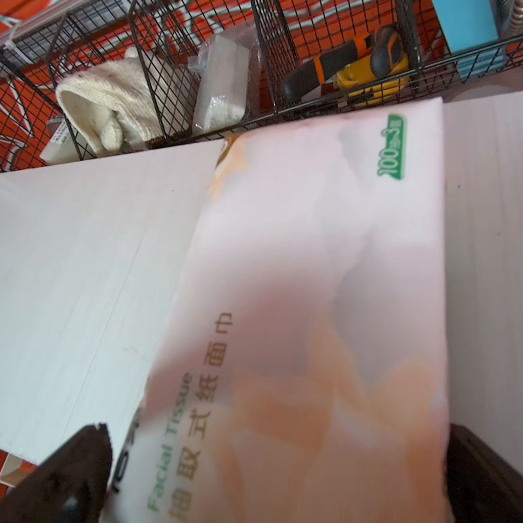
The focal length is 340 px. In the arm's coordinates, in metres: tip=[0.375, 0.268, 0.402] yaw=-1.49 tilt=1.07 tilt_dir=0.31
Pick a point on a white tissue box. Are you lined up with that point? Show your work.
White tissue box: at (320, 285)
Going straight down, the gripper lands at: (321, 455)
Offset right in the image ≈ 0.017 m
Offset up in the image ≈ 0.037 m
Image right, in the arm's axes = (cos(yaw), sin(yaw)) = (cos(-1.49), sin(-1.49)) = (0.081, -0.997)
Image up, in the arm's axes = (-sin(yaw), cos(yaw)) = (0.997, 0.081)
Move = offset right × image right + offset up × image up = 0.017 × (0.081, -0.997) + 0.037 × (0.997, 0.081) = (0.038, -0.014) m
Target = tip + move = (0.375, 0.268) + (0.038, -0.014) = (0.413, 0.254) m
Length of the move = √(0.038² + (-0.014)²) = 0.040 m
Lined up (within 0.02 m)? 0.040 ≥ 0.02, so no
